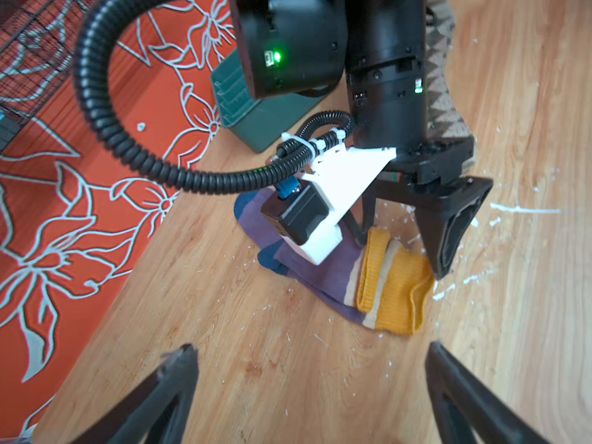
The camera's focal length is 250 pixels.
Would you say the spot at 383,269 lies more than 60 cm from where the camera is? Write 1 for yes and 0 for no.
0

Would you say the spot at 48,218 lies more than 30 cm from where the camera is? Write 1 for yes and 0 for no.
1

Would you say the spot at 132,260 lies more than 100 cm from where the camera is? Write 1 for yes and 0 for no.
0

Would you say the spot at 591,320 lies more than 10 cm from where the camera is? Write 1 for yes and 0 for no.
1

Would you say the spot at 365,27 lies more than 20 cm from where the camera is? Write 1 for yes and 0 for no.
0

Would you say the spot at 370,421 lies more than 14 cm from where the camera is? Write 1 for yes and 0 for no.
1

